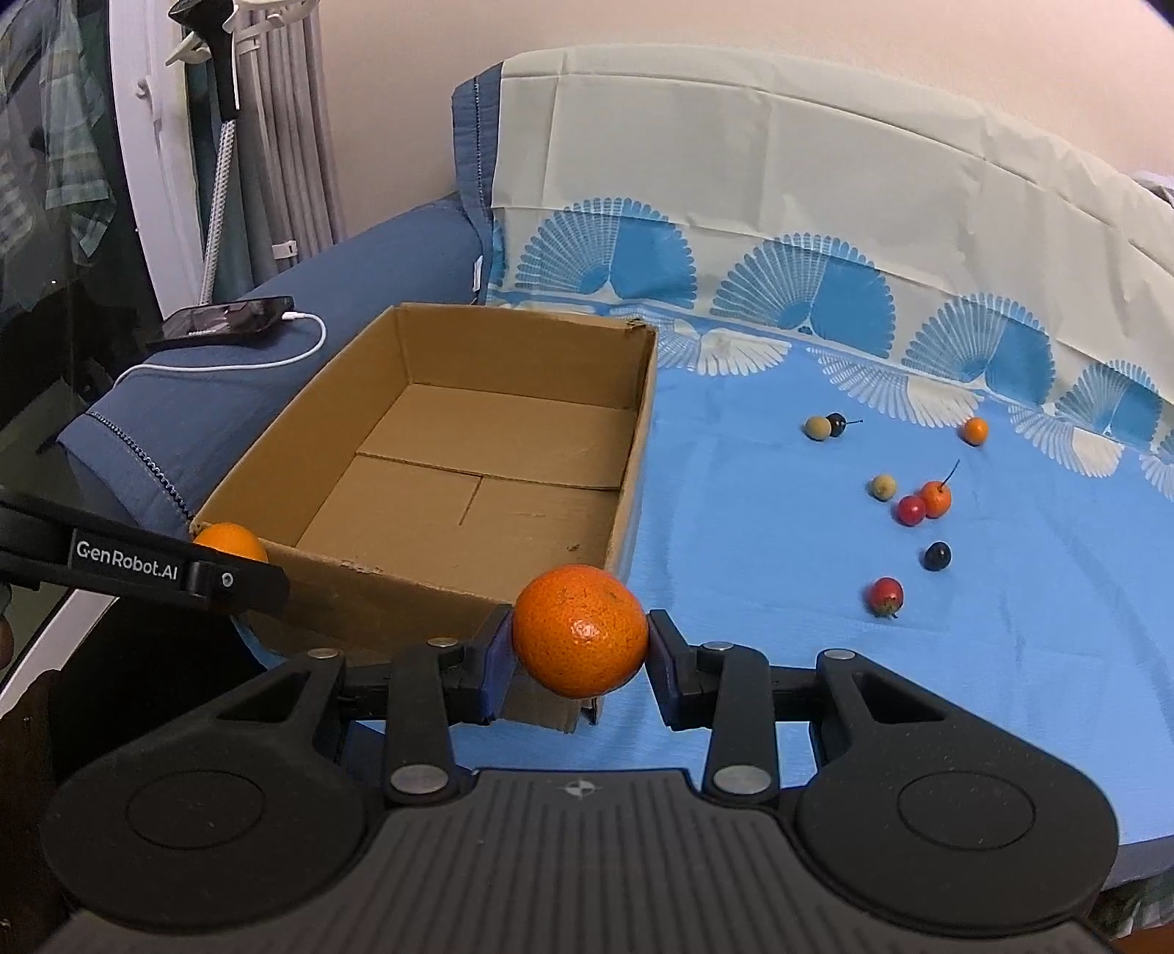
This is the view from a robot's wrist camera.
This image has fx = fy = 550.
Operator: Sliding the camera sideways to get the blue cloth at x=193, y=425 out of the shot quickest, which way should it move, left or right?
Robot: right
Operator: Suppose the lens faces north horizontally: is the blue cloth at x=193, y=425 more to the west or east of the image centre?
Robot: west
